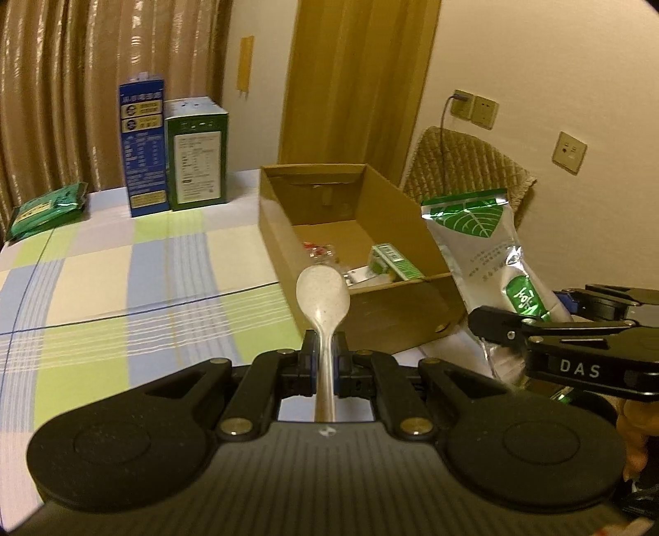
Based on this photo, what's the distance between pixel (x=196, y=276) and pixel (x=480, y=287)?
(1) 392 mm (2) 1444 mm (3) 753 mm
1
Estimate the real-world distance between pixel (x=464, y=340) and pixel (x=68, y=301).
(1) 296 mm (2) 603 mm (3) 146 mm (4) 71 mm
2
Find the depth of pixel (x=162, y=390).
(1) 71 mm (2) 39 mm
1
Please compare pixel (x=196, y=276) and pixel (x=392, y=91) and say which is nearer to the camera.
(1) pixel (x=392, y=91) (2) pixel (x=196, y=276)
2
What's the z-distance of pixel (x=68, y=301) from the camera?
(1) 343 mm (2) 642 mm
1
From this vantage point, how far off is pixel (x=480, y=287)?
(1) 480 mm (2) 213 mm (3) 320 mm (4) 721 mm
2
